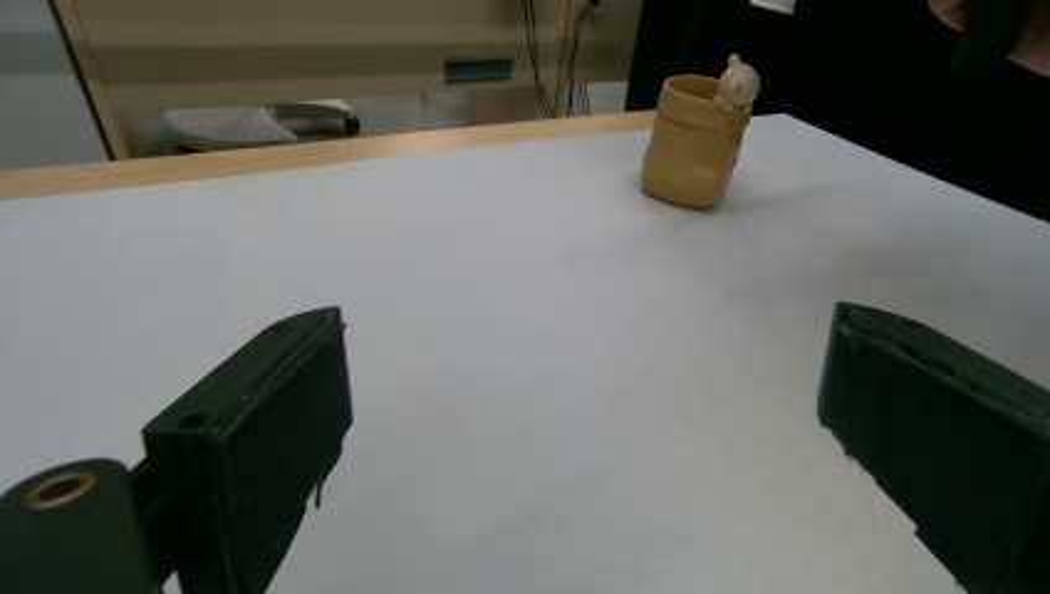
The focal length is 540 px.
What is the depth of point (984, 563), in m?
0.066
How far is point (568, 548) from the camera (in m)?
0.184
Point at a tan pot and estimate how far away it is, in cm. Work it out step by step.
Pixel: (697, 129)
Endpoints: (655, 130), (736, 153)
Size in pixels = sqrt((736 - 655)^2 + (153 - 130)^2) = 84 px
Actual size ≈ 6.0 cm
Distance = focal length * actual size / size in pixels = 540 * 6.0 / 84 = 38.6 cm
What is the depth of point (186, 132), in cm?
162.5
